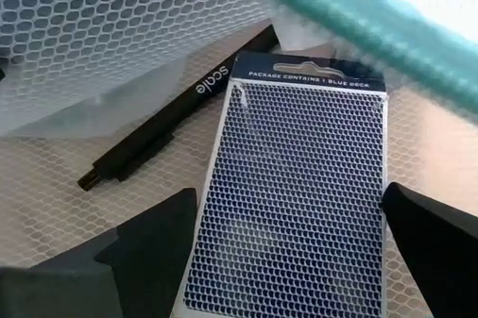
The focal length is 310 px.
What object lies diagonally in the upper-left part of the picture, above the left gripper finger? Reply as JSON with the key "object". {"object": "black pen"}
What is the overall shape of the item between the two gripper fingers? A flat rectangle
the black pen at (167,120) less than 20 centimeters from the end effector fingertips Yes.
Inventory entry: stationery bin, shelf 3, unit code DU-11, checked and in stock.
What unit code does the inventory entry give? The unit code in the entry is DU-11.
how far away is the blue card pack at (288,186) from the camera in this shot 11 centimeters.
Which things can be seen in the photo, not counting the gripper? Pen, blue card pack, mesh material with teal edging
